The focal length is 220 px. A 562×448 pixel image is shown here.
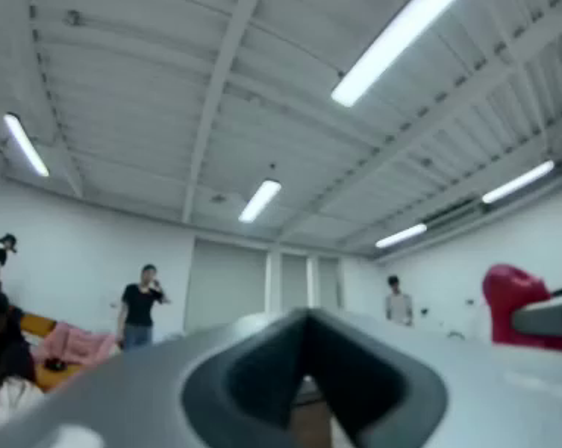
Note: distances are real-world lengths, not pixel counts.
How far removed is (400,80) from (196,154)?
84.60 inches

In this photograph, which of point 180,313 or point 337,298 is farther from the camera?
point 337,298

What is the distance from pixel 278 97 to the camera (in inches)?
69.58

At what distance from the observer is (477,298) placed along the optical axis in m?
3.334

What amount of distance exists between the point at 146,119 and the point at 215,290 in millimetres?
3049

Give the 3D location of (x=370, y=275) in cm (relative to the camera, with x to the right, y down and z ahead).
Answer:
(232.6, 140.0, 553.2)

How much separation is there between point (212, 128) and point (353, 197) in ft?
7.634

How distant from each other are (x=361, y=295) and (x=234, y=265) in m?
3.148

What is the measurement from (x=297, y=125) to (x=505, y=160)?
2.955 m

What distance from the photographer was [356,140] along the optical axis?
221.4cm

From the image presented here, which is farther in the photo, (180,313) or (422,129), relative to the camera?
(180,313)

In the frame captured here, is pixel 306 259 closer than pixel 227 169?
No

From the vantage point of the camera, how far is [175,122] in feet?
6.725

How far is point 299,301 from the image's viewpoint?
15.028ft

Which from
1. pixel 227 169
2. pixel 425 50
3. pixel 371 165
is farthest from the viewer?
pixel 227 169

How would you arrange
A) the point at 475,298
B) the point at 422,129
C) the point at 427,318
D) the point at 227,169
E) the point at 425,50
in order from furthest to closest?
the point at 427,318, the point at 475,298, the point at 227,169, the point at 422,129, the point at 425,50

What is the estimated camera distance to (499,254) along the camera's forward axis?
305.6 centimetres

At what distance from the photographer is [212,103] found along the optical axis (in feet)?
5.451

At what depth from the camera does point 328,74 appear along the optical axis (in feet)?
5.013

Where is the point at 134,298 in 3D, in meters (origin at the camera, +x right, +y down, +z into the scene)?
(-1.698, 0.891, 2.324)

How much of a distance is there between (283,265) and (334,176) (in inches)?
97.99

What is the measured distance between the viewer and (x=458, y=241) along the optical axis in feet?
12.763

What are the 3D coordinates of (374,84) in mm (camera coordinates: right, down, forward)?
(791, -1200, 1571)
